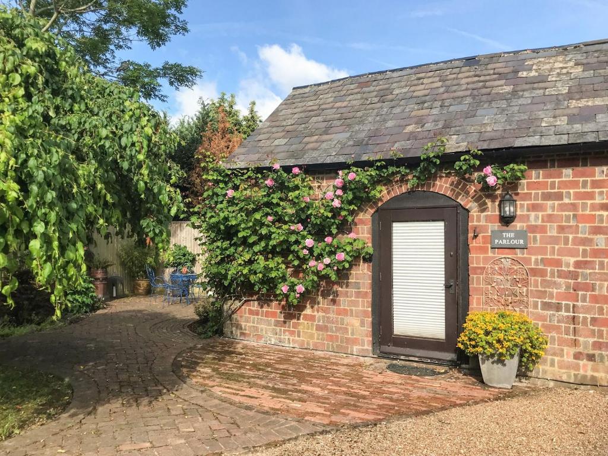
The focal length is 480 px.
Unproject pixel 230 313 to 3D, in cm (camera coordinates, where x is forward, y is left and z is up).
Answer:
(877, 135, -157)

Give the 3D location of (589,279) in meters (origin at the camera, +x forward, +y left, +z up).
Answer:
(5.88, -3.54, -0.64)

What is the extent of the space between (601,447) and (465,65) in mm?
6575

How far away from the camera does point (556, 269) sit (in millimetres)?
6066

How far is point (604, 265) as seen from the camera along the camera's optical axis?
582cm

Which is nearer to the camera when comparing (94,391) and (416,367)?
(94,391)

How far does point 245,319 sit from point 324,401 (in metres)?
3.48

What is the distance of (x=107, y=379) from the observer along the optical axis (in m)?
6.19

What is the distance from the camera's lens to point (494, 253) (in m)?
6.46

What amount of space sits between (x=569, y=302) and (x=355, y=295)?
2956mm

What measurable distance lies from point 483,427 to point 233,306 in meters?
5.19

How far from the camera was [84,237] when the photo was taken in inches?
156

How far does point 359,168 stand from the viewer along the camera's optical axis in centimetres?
740

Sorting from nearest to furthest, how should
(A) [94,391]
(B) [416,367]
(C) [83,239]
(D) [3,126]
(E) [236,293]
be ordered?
(D) [3,126], (C) [83,239], (A) [94,391], (B) [416,367], (E) [236,293]

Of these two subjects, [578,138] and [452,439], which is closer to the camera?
[452,439]

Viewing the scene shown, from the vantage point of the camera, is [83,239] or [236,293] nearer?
[83,239]

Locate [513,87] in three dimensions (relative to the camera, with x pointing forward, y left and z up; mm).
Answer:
(7332, -3229, 2166)

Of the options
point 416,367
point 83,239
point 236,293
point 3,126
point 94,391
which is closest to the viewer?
point 3,126

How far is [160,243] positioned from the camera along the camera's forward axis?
16.7ft

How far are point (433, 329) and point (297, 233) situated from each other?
8.53 ft

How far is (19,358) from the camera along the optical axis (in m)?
7.21

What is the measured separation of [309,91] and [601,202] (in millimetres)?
6318

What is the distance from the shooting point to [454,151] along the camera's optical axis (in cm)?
660
